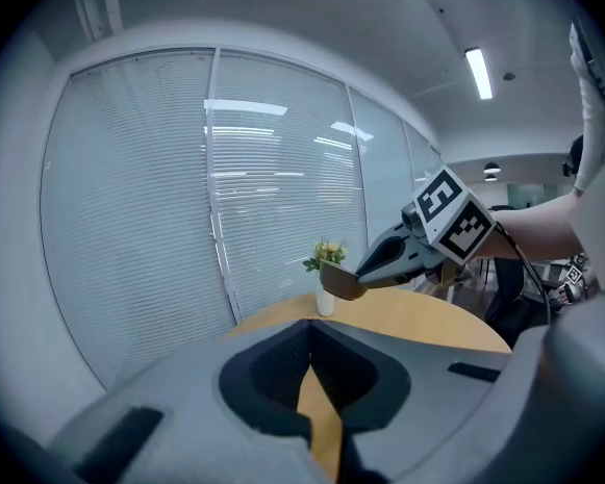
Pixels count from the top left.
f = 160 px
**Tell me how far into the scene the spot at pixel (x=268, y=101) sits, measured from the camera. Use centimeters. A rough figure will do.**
78 centimeters

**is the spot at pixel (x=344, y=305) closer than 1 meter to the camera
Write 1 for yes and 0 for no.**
1

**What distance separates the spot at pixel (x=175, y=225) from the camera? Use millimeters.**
632 millimeters

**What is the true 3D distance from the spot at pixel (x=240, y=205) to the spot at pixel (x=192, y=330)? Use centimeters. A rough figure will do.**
73 centimeters

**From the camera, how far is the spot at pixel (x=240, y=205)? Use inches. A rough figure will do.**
31 inches

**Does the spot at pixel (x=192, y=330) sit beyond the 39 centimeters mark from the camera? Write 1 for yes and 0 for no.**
1

